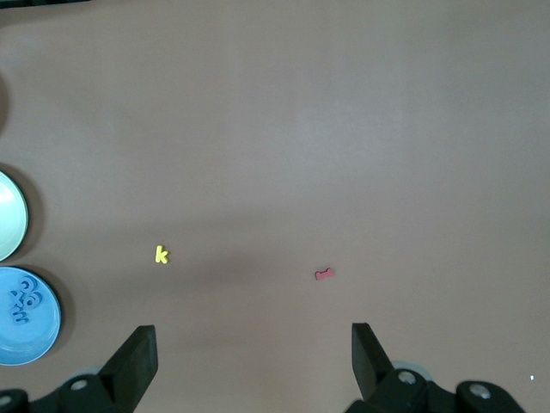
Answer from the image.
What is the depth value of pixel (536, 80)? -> 60.7 cm
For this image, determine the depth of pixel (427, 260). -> 64.5 cm
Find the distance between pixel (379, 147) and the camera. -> 62.3 cm
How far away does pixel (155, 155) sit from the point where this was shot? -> 62.9 cm
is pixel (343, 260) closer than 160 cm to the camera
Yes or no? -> yes
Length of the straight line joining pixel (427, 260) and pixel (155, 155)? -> 56.0 cm
